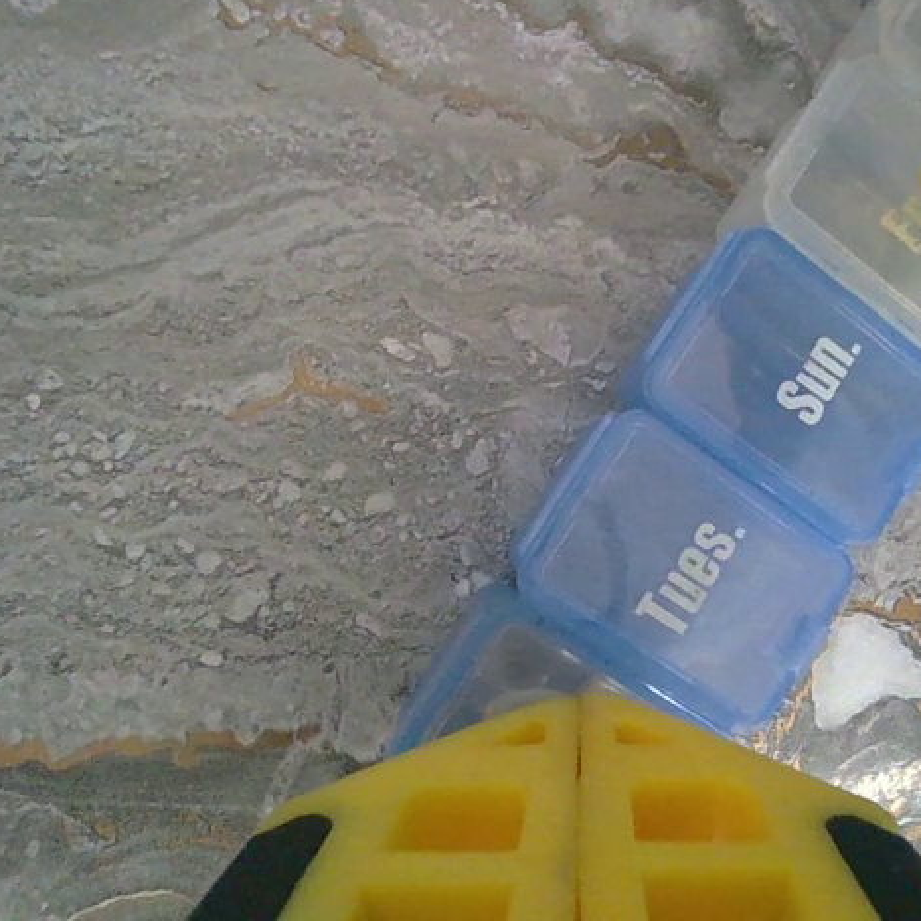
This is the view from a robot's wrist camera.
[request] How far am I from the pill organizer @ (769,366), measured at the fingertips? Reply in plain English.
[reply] The gap between the jaw tips and the pill organizer @ (769,366) is about 52 mm.
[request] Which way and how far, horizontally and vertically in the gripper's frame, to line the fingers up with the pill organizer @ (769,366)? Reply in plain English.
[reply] In the end effector's frame, pointing the fingers straight at the pill organizer @ (769,366) calls for a shift of 24 mm right and 38 mm up.
